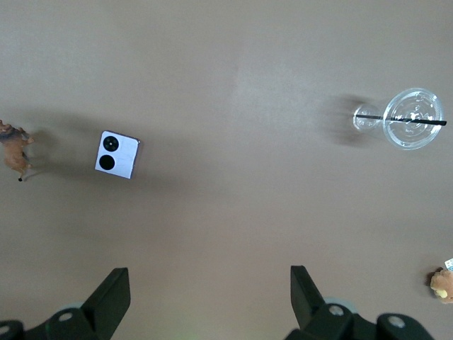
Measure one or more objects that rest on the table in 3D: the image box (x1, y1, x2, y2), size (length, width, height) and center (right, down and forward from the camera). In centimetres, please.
1. clear plastic cup: [352, 88, 446, 150], [9.5, 9.3, 17.3], [29.7, -9.1, 49.0] cm

